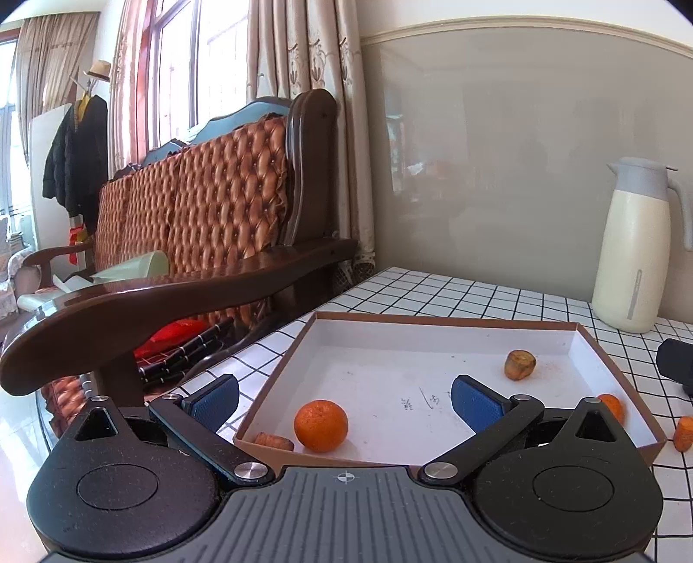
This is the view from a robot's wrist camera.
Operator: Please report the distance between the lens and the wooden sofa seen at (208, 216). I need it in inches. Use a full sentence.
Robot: The camera is separated from the wooden sofa seen at (208, 216) by 28.2 inches.
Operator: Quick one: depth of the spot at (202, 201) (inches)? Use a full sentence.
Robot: From the viewpoint of this photo, the spot at (202, 201) is 29.0 inches away.
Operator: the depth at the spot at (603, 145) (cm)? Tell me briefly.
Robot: The spot at (603, 145) sits 39.3 centimeters from the camera.
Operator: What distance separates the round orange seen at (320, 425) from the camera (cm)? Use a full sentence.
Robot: Looking through the camera, the round orange seen at (320, 425) is about 22.3 centimeters away.
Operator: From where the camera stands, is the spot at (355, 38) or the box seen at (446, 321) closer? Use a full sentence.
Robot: Looking at the spot at (355, 38) and the box seen at (446, 321), the camera sits closer to the box seen at (446, 321).
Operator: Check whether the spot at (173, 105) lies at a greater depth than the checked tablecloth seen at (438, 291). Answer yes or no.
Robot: yes
